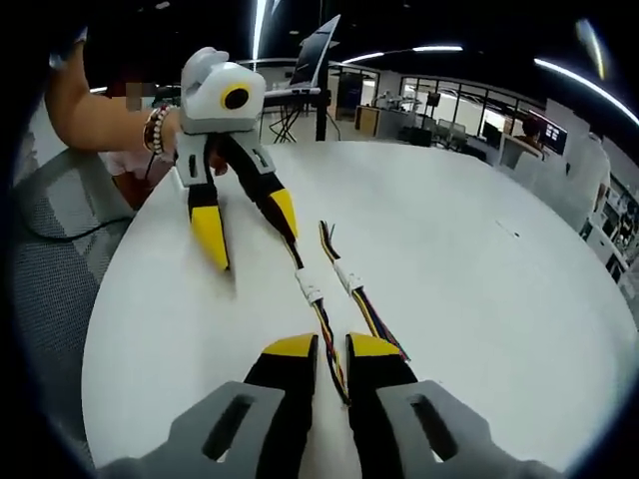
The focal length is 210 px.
In this picture, how far from the camera is the spot at pixel <387, 117>?
a) 4007 mm
b) 2706 mm
=> a) 4007 mm
what is distance of the table @ <479, 259> to the camera
a) 200 mm
b) 95 mm
=> a) 200 mm
Is the spot at pixel <474, 190> farther from the camera than the spot at pixel <362, 240>?
a) No
b) Yes
=> b) Yes
Find the depth of the spot at pixel <317, 97>.
a) 713 mm
b) 471 mm
=> b) 471 mm
Can you tell how far the spot at pixel <347, 291> is from the camera?
a) 161 mm
b) 92 mm
c) 53 mm
=> a) 161 mm
Pick the nearer of the spot at pixel <317, 84> and the spot at pixel <286, 275>.
a) the spot at pixel <286, 275>
b) the spot at pixel <317, 84>
=> a) the spot at pixel <286, 275>
What's the distance between the spot at pixel <347, 291> and the table @ <479, 259>?
a) 168 mm
b) 299 mm
=> a) 168 mm
